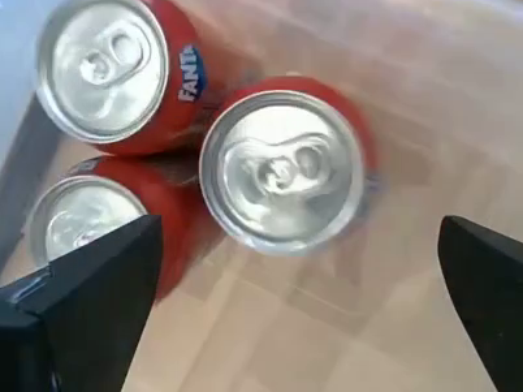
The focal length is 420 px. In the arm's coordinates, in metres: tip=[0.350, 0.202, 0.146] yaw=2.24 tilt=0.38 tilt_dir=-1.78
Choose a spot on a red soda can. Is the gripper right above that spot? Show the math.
Red soda can: at (135, 80)
Where the gripper would land: (300, 216)
Offset right in the picture ≈ -0.057 m
Offset up in the picture ≈ 0.045 m
Picture right, in the arm's axes = (cos(yaw), sin(yaw)) = (cos(2.24), sin(2.24)) = (-0.620, 0.784)
Picture up, in the arm's axes = (-sin(yaw), cos(yaw)) = (-0.784, -0.620)
Move = offset right · picture right + offset up · picture up = -0.057 · (-0.620, 0.784) + 0.045 · (-0.784, -0.620) = (0.000, -0.073) m
Target = tip + move = (0.350, 0.202) + (0.000, -0.073) = (0.350, 0.129) m
Length of the move = √(0.000² + (-0.073)²) = 0.073 m
Lined up (within 0.02 m)? 0.073 ≥ 0.02, so no
